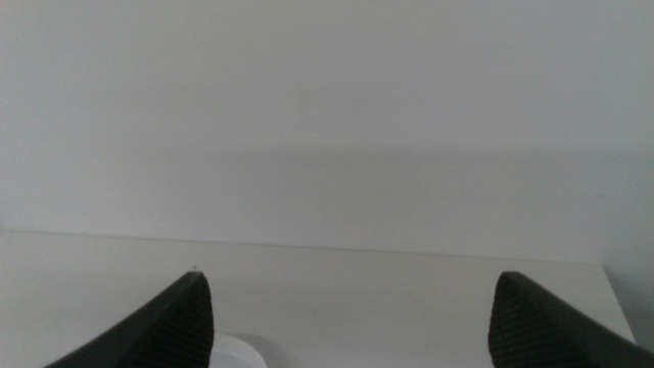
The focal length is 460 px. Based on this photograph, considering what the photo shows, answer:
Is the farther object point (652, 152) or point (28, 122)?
point (28, 122)

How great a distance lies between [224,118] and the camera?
25.77 inches

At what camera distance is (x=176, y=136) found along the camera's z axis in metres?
0.685

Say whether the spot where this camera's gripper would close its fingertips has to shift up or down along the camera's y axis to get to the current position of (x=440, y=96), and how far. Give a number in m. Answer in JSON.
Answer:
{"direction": "up", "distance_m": 0.144}

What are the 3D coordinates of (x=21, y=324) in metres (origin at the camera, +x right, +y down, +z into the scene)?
(-0.405, 0.188, 0.629)

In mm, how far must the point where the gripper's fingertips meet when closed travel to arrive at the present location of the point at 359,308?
512

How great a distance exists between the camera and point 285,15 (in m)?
0.574

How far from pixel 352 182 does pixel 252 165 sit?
0.149 m

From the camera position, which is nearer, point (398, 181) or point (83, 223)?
point (398, 181)

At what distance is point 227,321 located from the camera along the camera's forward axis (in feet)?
2.001

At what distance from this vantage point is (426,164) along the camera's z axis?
62.5 centimetres

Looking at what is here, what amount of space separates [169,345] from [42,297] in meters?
0.709

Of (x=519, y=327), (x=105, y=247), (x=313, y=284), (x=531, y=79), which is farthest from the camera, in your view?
(x=105, y=247)

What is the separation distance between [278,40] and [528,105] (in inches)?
12.60

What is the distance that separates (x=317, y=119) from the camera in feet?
2.056

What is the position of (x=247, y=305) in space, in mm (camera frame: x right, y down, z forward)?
(-99, 163, 635)

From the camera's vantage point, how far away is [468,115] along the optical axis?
583 millimetres

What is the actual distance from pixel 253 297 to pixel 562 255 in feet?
1.433

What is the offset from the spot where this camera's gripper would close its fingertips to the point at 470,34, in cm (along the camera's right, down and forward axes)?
(16.8, -20.9, 42.2)

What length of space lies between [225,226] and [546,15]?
0.532 metres

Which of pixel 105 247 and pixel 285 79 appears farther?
pixel 105 247

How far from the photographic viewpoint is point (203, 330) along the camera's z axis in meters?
0.112

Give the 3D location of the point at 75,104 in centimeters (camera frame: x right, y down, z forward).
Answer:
(-36.7, -12.2, 69.6)

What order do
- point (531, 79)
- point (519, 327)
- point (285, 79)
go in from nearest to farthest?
point (519, 327)
point (531, 79)
point (285, 79)

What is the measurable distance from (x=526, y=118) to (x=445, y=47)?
13.4 cm

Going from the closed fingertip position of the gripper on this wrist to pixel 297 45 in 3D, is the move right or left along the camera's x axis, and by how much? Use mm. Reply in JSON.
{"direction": "left", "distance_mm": 36}

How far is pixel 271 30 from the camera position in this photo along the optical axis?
58.5 cm
